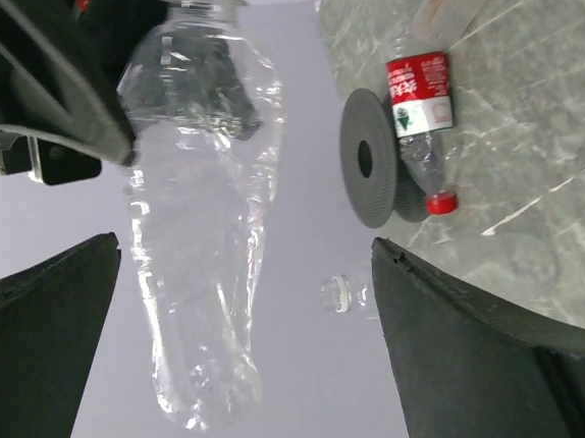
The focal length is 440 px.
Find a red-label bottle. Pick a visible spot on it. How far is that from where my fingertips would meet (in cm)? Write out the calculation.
Where the fingertips would meet: at (243, 248), depth ≈ 14.9 cm
Red-label bottle: at (420, 102), depth ≈ 49.7 cm
Ahead = object depth − fingertip depth = 49.7 − 14.9 = 34.8 cm
Right of the fingertips ≈ 18.6 cm
Down from the fingertips ≈ -12.4 cm
Distance = √(ahead² + right² + down²) = √(34.8² + 18.6² + (-12.4)²) = 41.4 cm
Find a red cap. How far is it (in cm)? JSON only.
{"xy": [440, 202], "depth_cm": 52.6}
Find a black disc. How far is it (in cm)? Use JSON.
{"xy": [366, 158], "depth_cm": 65.4}
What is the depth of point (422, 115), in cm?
49.9
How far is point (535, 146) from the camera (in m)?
0.397
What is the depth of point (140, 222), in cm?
15.6
